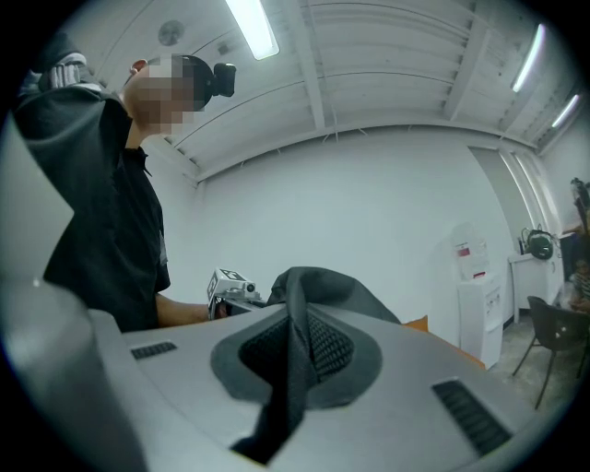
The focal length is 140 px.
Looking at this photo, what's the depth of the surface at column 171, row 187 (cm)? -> About 137 centimetres.
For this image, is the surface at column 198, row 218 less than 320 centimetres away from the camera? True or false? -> True.
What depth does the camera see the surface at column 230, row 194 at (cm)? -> That's 163 centimetres.
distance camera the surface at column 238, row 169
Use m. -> 1.72 metres or so.
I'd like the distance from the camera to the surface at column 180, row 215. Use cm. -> 149 centimetres, roughly.
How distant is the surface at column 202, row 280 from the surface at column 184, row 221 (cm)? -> Around 83 centimetres.
